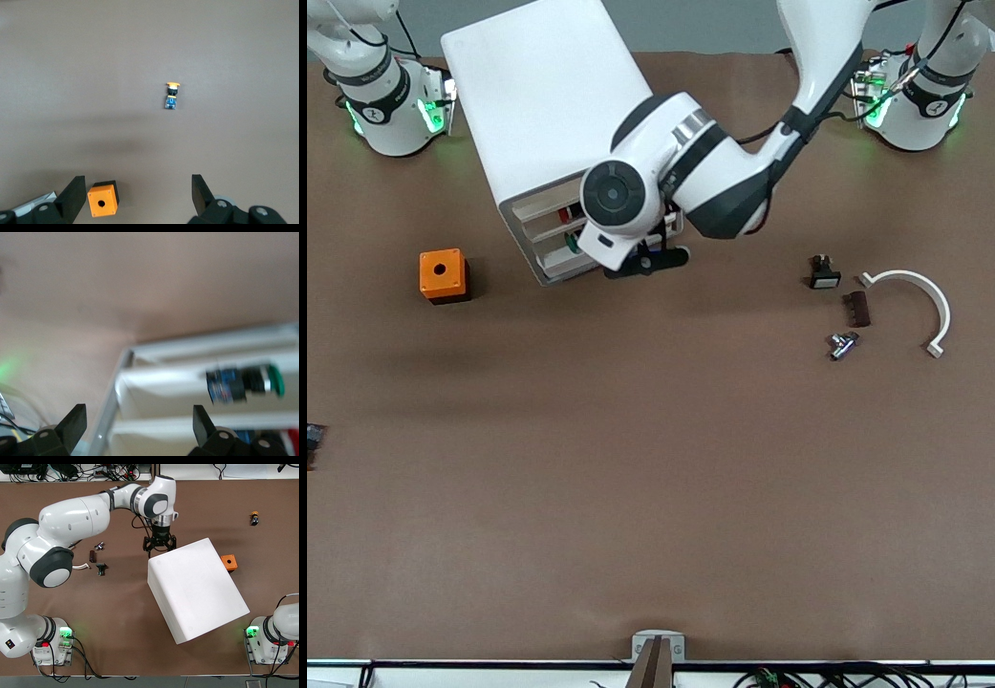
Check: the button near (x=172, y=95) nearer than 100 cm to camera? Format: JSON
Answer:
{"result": true}
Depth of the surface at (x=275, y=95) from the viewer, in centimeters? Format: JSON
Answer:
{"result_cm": 54.1}
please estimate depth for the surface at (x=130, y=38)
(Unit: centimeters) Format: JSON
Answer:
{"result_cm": 54.3}
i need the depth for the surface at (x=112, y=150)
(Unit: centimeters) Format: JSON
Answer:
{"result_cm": 58.1}
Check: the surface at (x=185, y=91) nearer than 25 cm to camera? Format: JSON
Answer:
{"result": false}
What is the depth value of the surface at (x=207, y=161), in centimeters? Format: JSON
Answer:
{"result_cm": 57.1}
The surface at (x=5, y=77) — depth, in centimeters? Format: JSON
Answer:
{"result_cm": 57.1}
